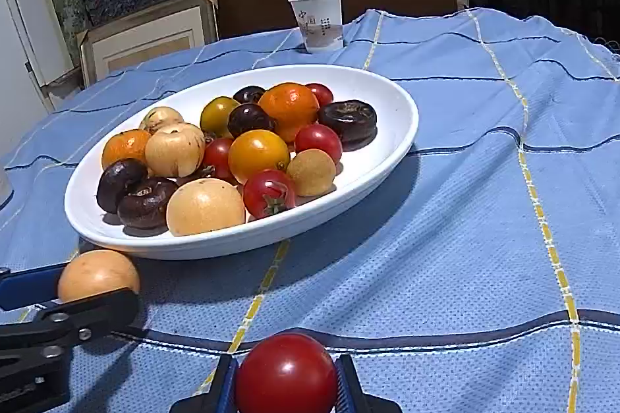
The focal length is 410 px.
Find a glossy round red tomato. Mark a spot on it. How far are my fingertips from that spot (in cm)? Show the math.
Where the fingertips would meet: pixel (290, 376), depth: about 12.9 cm
Glossy round red tomato: pixel (323, 137), depth: about 23.9 cm
Forward = object depth - fingertip depth = 23.9 - 12.9 = 11.0 cm
Right of the fingertips: about 2.1 cm
Down from the fingertips: about -11.4 cm
Distance = sqrt(forward^2 + right^2 + down^2) = sqrt(11.0^2 + 2.1^2 + (-11.4)^2) = 16.0 cm
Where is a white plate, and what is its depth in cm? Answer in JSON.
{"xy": [367, 84], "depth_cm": 30.3}
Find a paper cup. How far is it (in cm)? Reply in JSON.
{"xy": [319, 10], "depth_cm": 45.5}
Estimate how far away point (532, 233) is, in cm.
18.9
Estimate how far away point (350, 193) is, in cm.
19.0
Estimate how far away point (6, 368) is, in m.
0.100
